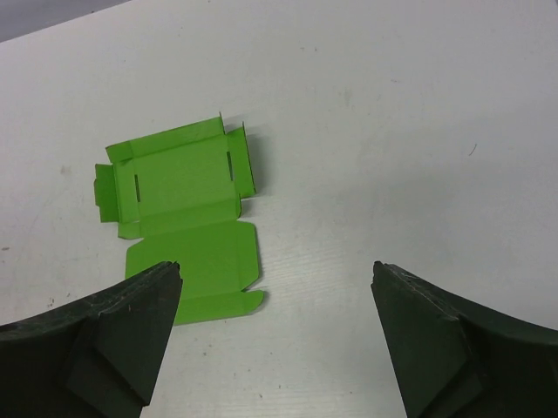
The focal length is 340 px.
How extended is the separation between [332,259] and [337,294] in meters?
0.034

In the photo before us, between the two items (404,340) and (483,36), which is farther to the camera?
(483,36)

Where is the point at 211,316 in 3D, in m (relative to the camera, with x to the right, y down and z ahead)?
(-0.068, 0.113, 0.356)

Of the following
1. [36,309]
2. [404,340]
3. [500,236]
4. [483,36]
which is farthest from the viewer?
[36,309]

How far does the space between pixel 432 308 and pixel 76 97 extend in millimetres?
530

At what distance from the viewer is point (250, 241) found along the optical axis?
0.368 meters

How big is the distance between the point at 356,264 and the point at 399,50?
24.5cm

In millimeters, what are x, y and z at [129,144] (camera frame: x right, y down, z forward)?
(-178, -76, 411)

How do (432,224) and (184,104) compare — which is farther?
(184,104)

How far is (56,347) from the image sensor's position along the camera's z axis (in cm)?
6.9

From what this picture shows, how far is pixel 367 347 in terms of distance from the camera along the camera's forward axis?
320 millimetres

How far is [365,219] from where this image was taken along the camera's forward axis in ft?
1.142

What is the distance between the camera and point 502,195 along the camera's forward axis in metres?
0.325

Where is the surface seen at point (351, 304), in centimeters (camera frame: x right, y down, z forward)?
(7.2, 9.4, 33.2)

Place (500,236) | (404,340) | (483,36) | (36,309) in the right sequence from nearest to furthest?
(404,340)
(500,236)
(483,36)
(36,309)

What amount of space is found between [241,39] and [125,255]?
11.91 inches

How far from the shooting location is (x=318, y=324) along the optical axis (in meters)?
0.335

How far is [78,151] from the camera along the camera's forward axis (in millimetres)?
450

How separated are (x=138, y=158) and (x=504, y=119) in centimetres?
40.6

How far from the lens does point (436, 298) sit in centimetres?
9.4

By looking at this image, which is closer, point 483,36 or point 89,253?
point 483,36

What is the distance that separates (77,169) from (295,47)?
31.9 cm

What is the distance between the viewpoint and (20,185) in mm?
459
